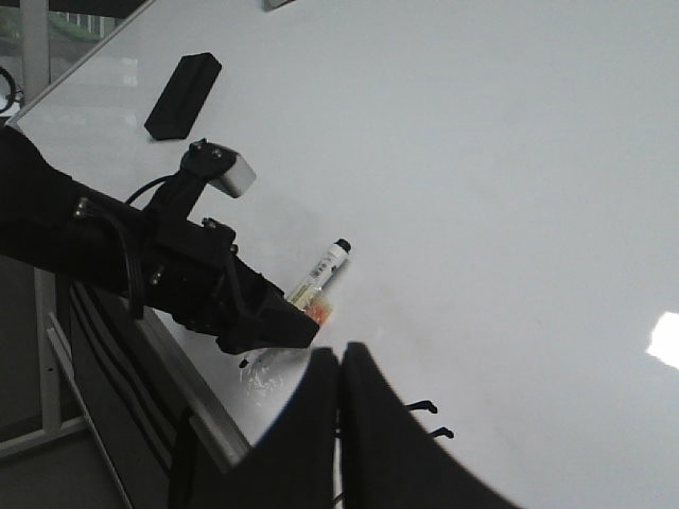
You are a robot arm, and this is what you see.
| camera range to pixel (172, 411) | 57 cm. |
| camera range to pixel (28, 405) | 120 cm. |
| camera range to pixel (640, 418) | 30 cm. |
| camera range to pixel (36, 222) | 27 cm. |
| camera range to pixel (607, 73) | 44 cm. |
